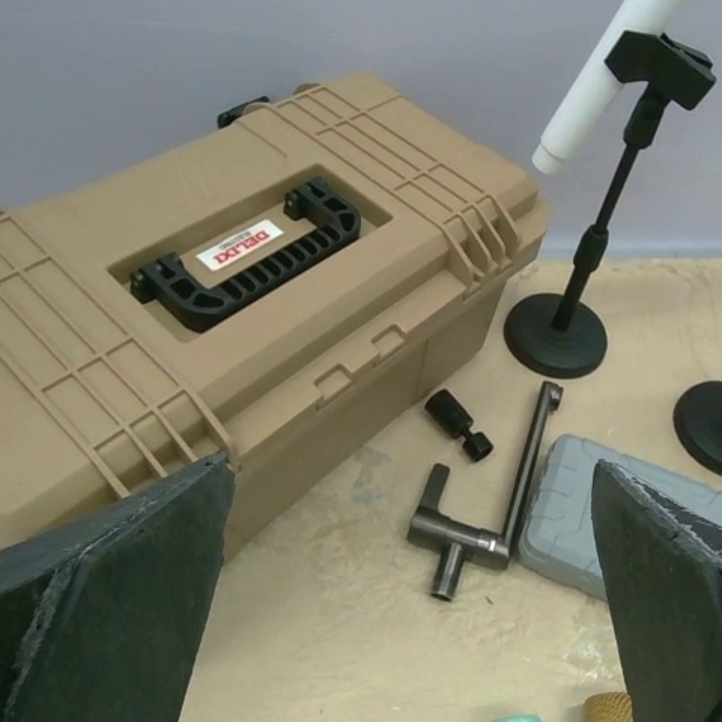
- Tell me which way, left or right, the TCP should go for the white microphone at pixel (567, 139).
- For alignment with the white microphone at pixel (567, 139), the direction of travel is right.
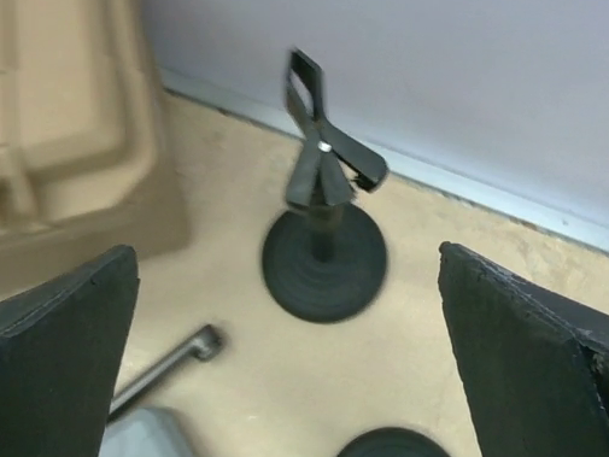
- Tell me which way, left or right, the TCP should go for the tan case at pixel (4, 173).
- For alignment with the tan case at pixel (4, 173), the direction of travel is left.
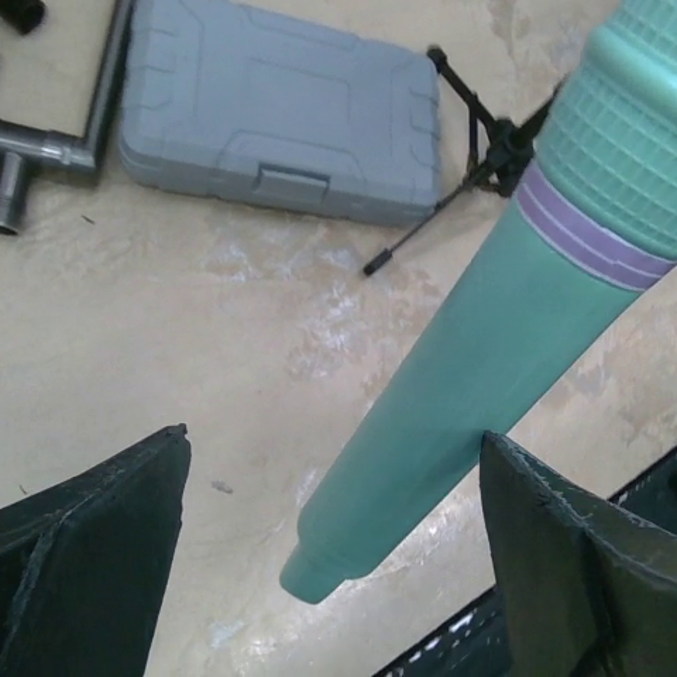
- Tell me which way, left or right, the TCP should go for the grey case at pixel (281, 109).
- For alignment with the grey case at pixel (281, 109), the direction of travel is left.
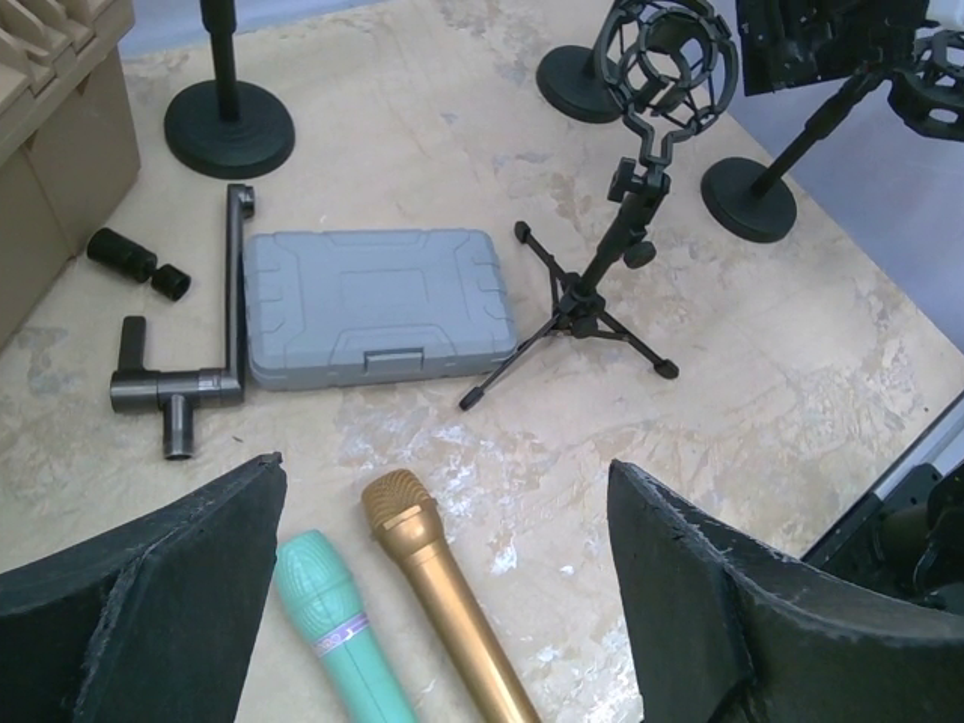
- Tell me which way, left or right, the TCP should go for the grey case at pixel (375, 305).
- For alignment with the grey case at pixel (375, 305), the direction of travel is left.
